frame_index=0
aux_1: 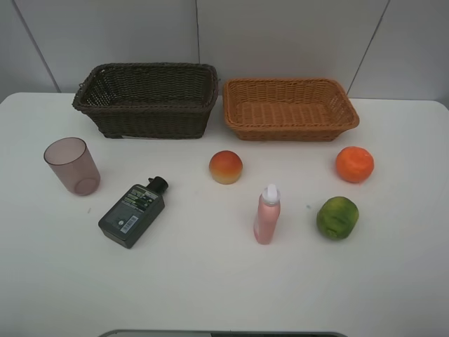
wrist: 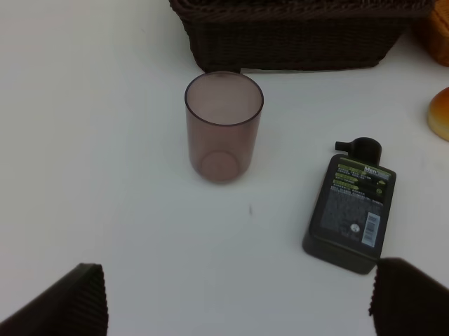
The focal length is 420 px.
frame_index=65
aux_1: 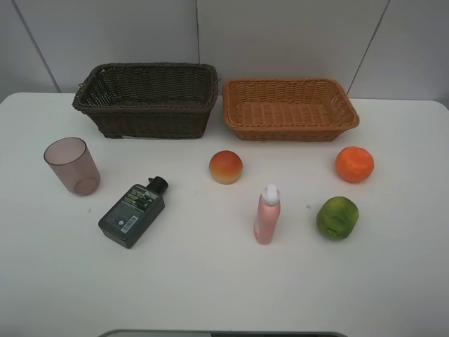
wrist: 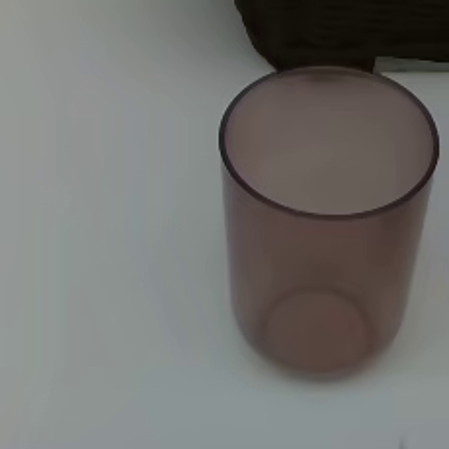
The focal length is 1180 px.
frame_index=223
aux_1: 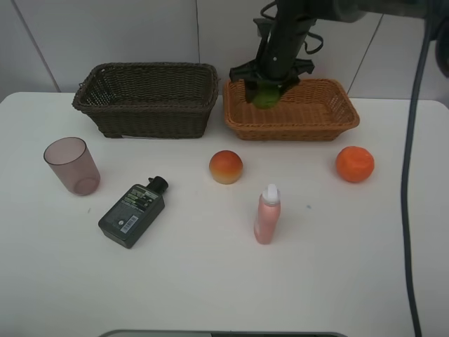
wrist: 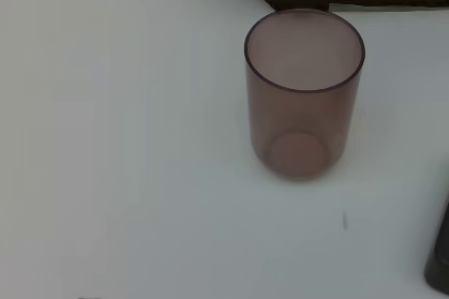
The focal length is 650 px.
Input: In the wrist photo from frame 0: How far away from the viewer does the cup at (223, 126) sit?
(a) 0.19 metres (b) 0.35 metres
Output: b
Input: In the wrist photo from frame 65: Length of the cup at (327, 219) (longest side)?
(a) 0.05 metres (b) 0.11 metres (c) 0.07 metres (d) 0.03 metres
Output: b
